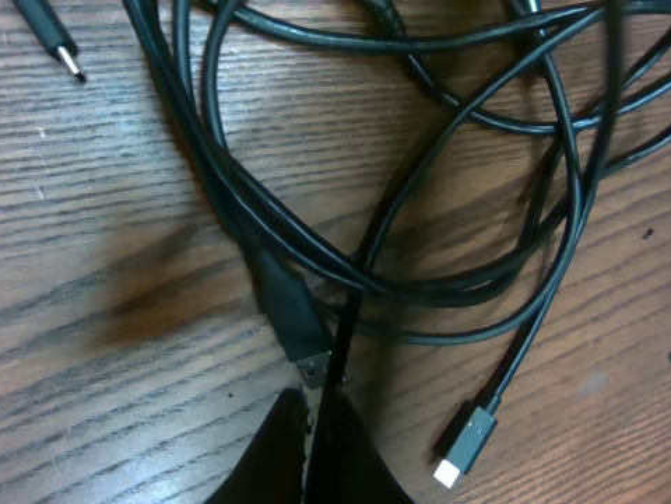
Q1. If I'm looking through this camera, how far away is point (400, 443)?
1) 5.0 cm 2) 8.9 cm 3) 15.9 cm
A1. 3) 15.9 cm

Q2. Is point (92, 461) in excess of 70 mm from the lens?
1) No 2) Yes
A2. 2) Yes

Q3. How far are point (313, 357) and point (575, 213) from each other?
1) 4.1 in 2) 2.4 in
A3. 1) 4.1 in

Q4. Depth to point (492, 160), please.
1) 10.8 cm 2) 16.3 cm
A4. 2) 16.3 cm

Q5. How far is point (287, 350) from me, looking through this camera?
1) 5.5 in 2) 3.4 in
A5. 1) 5.5 in

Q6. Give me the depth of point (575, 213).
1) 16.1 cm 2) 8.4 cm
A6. 1) 16.1 cm

